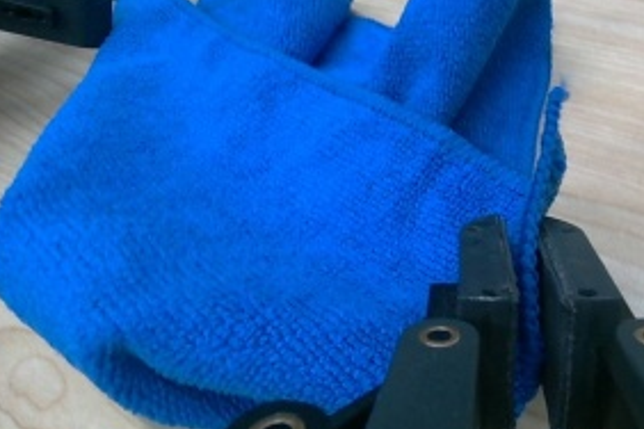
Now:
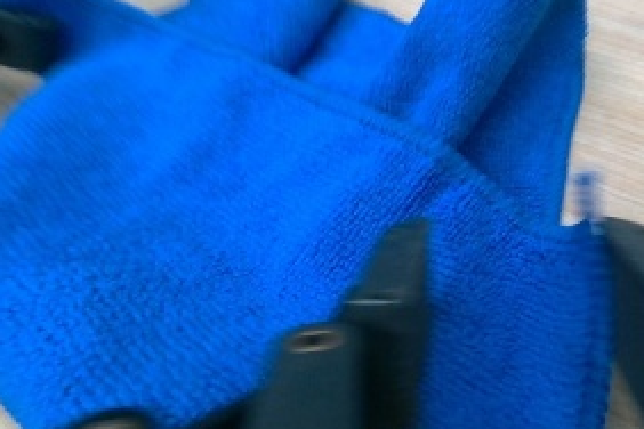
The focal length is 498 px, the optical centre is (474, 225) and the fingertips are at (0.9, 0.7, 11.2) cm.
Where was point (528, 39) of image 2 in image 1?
[498, 38]
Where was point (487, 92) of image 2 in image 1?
[464, 90]
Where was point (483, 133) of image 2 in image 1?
[460, 123]
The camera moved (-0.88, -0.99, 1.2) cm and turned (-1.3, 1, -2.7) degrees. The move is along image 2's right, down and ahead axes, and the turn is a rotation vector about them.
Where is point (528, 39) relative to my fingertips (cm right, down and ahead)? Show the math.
Same point in image 1: (498, 38)
Lens distortion: small
Without the rotation = (498, 38) rotated by (1.3, -1, 2.7) degrees = (499, 26)
Parallax in x = 499 - 528 = -29 px
Pixels from centre = 499 - 474 = 25 px
Depth = (focal length · move right - pixels from centre · move ahead) / parallax = (498 · (-0.88) - 25 · 1.2) / (-29) = (-438.24 - 30) / (-29) = -468.24 / (-29) = 16.1 cm
Right of the camera = (x - centre x) · depth / focal length = (528 - 474) · 16.1 / 498 = 1.7 cm
Down from the camera = (y - centre y) · depth / focal length = (39 - 225) · 16.1 / 498 = -6.0 cm
From the fingertips = (right, down, depth) - fingertips = (1.7, -6.0, 16.1) - (0.9, 0.7, 11.2) = (0.8, -6.7, 4.9) cm
Is that point where the fingertips would close? no
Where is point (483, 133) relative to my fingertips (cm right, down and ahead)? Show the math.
Same point in image 1: (460, 123)
Lens distortion: small
Without the rotation = (460, 123) rotated by (1.3, -1, 2.7) degrees = (456, 110)
Parallax in x = 456 - 483 = -27 px
Pixels from centre = 456 - 474 = -18 px
Depth = (focal length · move right - pixels from centre · move ahead) / parallax = (498 · (-0.88) - (-18) · 1.2) / (-27) = (-438.24 - (-21.6)) / (-27) = -416.64 / (-27) = 15.4 cm
Right of the camera = (x - centre x) · depth / focal length = (483 - 474) · 15.4 / 498 = 0.3 cm
Down from the camera = (y - centre y) · depth / focal length = (133 - 225) · 15.4 / 498 = -2.8 cm
From the fingertips = (right, down, depth) - fingertips = (0.3, -2.8, 15.4) - (0.9, 0.7, 11.2) = (-0.6, -3.5, 4.2) cm
Is that point where the fingertips would close? no
